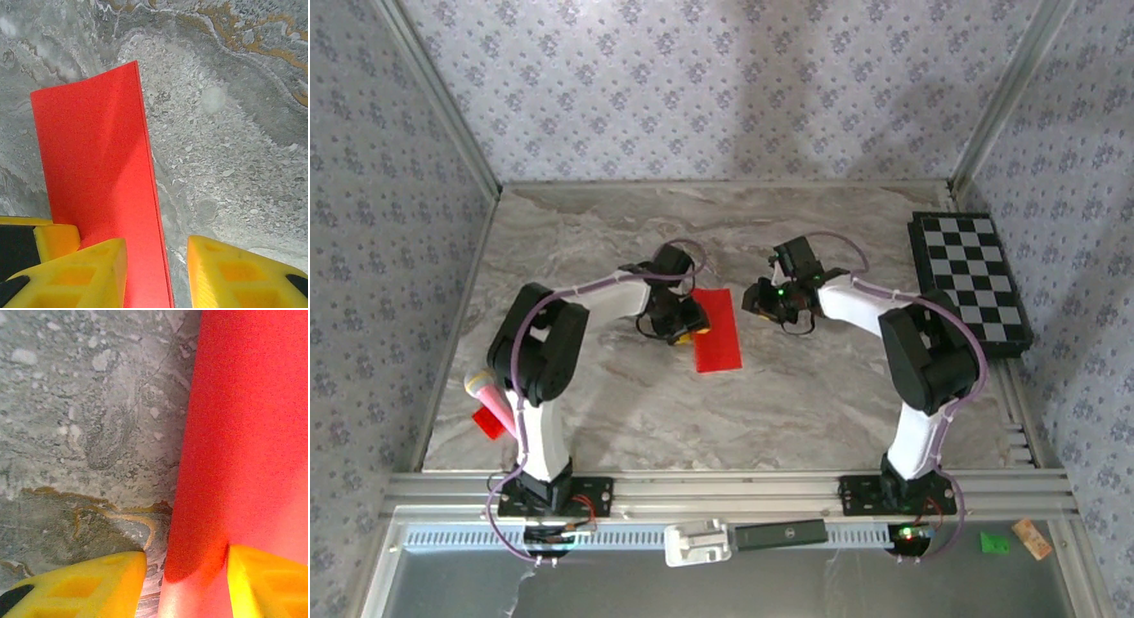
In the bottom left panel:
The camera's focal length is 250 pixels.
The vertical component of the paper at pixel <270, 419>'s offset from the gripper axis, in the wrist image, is 51 mm up.
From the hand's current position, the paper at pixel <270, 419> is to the right.
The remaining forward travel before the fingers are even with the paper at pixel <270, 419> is 8 mm.
